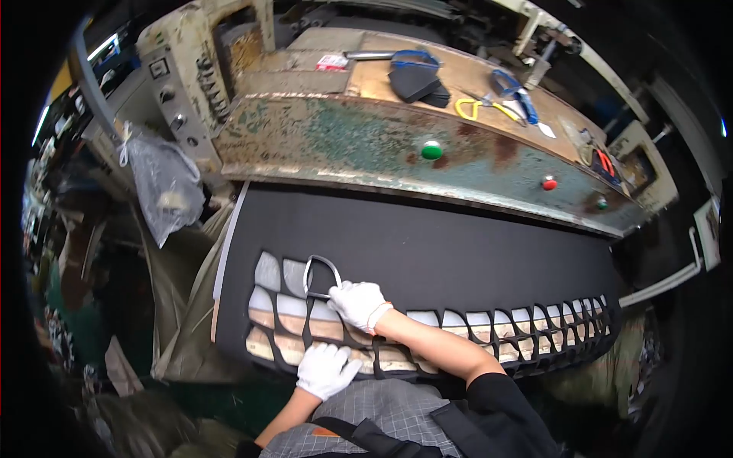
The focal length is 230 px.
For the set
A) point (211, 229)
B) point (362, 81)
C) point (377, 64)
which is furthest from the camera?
point (211, 229)

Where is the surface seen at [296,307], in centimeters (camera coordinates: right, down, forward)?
(-19.2, 17.4, 48.7)

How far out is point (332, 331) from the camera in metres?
0.491

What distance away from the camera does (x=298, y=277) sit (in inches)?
19.89

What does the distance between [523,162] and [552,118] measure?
30.8cm

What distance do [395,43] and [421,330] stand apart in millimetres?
735

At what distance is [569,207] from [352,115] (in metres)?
0.710

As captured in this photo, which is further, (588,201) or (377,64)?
(588,201)

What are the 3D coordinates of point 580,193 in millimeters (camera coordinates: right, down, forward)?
(605, -113, 510)

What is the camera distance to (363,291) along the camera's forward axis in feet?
1.426

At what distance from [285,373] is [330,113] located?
1.726ft

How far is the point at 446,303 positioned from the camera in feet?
1.687

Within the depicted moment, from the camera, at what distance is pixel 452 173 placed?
500mm

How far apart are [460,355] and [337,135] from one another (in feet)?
1.545

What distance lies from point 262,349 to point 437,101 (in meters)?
0.626

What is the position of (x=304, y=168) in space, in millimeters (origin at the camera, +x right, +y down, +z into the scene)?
(-175, -141, 496)

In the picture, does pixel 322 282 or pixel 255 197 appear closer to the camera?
pixel 322 282

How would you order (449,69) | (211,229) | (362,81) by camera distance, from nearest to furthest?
(362,81) → (449,69) → (211,229)

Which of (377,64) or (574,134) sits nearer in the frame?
(377,64)

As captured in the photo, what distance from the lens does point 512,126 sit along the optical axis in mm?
432

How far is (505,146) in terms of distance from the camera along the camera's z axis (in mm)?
409

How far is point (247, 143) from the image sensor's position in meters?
0.417

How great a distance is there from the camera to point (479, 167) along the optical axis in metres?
0.475
